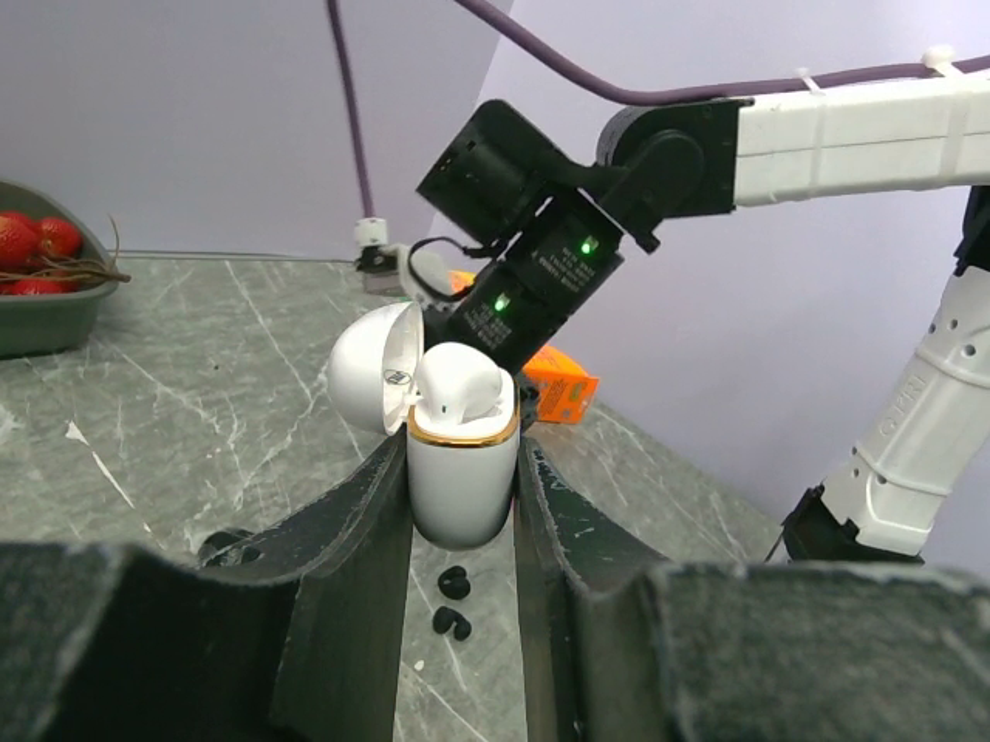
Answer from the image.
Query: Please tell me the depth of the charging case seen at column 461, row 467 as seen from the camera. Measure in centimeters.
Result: 11.4
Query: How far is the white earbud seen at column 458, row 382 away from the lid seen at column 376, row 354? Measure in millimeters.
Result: 22
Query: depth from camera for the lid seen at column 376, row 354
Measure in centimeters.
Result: 12.8
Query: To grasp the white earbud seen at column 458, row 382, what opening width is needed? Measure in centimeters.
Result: 1.7
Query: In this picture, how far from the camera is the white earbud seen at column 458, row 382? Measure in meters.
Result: 0.117
